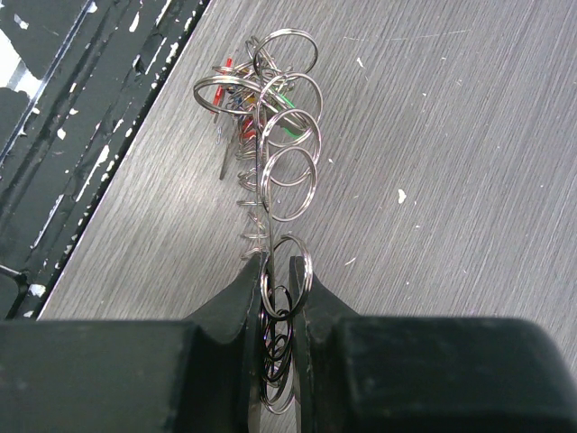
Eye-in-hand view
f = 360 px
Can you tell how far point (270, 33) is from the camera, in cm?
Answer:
approx. 25.3 centimetres
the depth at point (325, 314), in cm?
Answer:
approx. 8.5 centimetres
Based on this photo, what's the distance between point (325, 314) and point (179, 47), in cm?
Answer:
approx. 22.8 centimetres
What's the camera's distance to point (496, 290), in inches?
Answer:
approx. 11.4 inches
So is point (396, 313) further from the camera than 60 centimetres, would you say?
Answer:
no
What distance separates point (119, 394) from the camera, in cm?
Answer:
approx. 3.0 centimetres
